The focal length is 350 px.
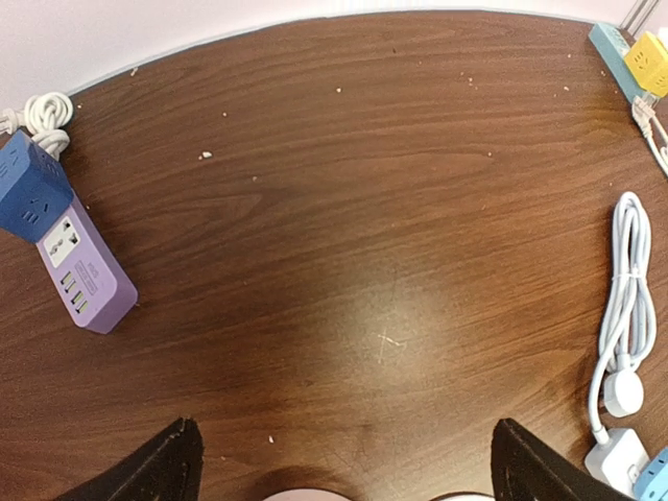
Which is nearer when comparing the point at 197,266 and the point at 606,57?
the point at 197,266

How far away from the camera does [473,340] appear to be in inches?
9.48

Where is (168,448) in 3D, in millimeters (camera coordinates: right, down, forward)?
(-45, 48, 74)

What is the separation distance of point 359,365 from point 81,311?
0.208 m

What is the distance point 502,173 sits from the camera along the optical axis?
0.943 ft

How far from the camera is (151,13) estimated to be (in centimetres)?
29.5

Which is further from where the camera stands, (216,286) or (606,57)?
(606,57)

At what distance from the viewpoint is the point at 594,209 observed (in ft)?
0.921

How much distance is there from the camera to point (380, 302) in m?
0.249

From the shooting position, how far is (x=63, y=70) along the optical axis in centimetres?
30.4

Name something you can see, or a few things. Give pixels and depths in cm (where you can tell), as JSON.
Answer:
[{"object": "dark blue cube", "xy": [29, 188]}, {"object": "purple strip", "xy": [89, 273], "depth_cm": 21.7}]

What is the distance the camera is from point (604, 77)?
35.2 cm

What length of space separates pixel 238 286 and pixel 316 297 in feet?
0.192

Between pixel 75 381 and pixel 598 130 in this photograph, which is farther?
pixel 598 130

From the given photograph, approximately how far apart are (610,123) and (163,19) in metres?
0.551

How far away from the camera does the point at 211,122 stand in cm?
29.7

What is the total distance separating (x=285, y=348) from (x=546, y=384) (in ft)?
0.660

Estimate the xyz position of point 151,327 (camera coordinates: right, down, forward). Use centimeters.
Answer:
(-14.5, 5.0, 23.7)
